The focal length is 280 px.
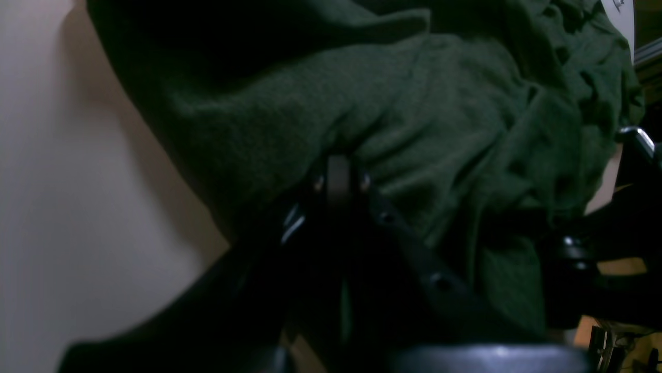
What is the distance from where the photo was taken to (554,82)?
19.0cm

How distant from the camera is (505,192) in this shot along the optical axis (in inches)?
5.52

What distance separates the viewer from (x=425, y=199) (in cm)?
12.5
